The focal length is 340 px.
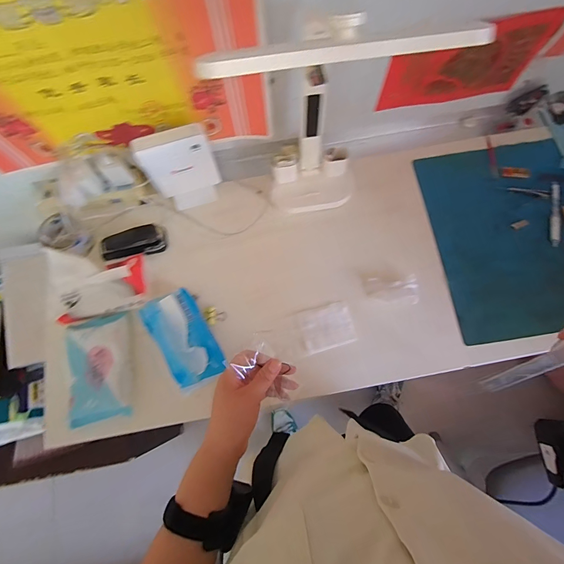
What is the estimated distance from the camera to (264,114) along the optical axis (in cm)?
58.7

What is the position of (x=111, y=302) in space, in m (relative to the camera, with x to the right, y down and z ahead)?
(-0.299, 0.037, 0.596)

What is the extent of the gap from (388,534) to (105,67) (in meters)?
0.622

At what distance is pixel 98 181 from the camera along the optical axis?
64.8 cm

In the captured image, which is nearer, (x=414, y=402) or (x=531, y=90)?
(x=531, y=90)

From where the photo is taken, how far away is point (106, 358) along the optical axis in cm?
57.6

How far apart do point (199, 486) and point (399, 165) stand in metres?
0.653

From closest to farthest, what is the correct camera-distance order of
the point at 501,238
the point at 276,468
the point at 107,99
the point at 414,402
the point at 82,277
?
1. the point at 276,468
2. the point at 107,99
3. the point at 82,277
4. the point at 501,238
5. the point at 414,402

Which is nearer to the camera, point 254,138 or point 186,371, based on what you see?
point 186,371

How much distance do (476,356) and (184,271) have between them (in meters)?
0.556

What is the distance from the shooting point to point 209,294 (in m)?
0.664

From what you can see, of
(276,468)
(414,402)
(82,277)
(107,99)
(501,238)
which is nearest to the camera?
(276,468)

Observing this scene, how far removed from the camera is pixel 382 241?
0.656 metres

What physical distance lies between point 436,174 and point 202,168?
460mm

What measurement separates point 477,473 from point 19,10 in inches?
53.87

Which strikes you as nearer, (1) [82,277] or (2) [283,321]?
(1) [82,277]

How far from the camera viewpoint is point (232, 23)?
1.456 feet

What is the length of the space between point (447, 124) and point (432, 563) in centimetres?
79.1

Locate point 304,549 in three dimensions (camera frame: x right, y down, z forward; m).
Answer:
(0.015, 0.183, 0.233)

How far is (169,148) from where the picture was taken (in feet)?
1.852

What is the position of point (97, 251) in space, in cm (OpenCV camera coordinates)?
(-35.6, -5.9, 65.7)

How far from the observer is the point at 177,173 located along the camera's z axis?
61.4 centimetres

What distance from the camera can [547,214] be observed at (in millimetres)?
652
